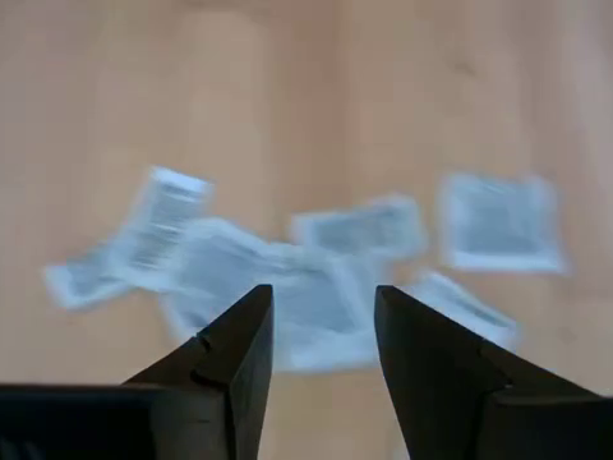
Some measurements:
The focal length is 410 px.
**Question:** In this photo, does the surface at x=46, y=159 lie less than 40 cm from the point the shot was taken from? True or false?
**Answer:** true

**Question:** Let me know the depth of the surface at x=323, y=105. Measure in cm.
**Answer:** 22.5

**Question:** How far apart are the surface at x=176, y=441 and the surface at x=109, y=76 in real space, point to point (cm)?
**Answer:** 22.7

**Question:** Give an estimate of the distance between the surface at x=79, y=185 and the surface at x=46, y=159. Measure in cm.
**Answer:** 2.4

